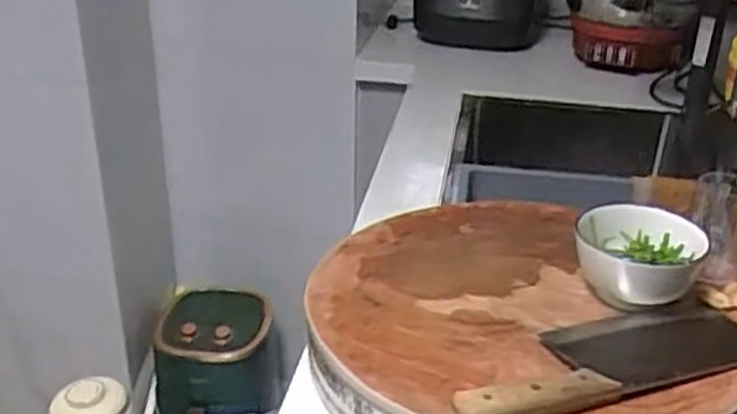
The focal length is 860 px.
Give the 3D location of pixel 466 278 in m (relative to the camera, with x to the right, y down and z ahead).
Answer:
(0.100, 0.073, 0.864)

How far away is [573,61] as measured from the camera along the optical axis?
6.685 ft

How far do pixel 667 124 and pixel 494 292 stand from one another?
3.419 ft

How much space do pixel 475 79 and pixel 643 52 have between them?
1.441ft

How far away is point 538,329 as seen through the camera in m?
0.77

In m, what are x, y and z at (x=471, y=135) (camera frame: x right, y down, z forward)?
(0.228, -0.158, 1.879)

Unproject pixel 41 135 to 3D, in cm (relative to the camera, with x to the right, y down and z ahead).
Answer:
(-66.7, -14.5, 184.7)

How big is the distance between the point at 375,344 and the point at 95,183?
1.31 m

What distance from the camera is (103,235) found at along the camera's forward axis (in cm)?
194.5

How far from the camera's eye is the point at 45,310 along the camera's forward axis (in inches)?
75.82

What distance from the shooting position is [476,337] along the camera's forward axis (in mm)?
765

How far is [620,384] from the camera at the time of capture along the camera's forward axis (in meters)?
0.67

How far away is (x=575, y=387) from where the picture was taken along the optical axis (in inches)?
25.82

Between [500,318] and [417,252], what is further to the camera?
[417,252]

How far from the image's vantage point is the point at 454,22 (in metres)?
2.15

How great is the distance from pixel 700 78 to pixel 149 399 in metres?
1.42

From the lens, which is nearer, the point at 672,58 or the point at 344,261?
the point at 344,261

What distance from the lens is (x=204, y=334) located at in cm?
193.1

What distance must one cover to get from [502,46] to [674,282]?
1.41m

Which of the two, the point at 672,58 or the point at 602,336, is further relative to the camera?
the point at 672,58

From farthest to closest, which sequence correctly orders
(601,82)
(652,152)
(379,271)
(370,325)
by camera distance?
(601,82) > (652,152) > (379,271) > (370,325)

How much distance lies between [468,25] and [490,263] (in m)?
1.31

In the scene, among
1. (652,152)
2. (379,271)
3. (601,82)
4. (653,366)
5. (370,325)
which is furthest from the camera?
(601,82)
